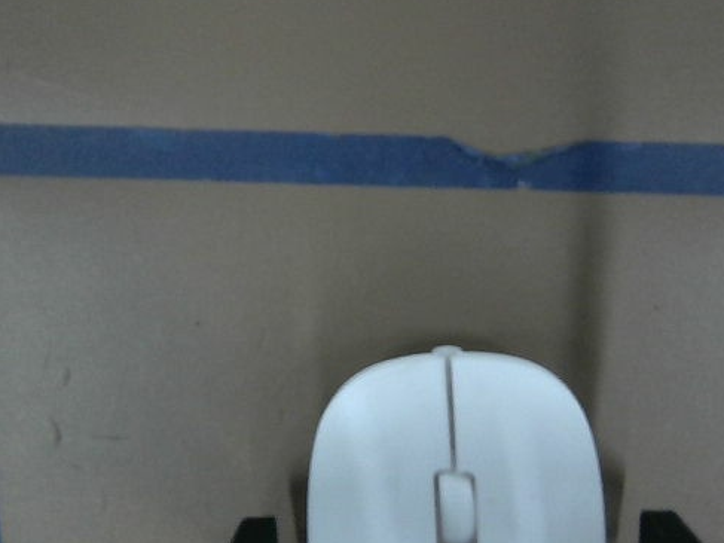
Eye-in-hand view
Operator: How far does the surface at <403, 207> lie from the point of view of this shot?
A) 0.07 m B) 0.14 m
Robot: B) 0.14 m
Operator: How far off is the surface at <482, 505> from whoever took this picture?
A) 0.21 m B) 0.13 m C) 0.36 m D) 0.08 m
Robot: B) 0.13 m
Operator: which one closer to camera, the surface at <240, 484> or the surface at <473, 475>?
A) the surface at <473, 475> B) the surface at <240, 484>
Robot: A) the surface at <473, 475>
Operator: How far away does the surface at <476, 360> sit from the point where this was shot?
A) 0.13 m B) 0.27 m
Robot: A) 0.13 m
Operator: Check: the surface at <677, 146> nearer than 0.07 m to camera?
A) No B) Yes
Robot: A) No
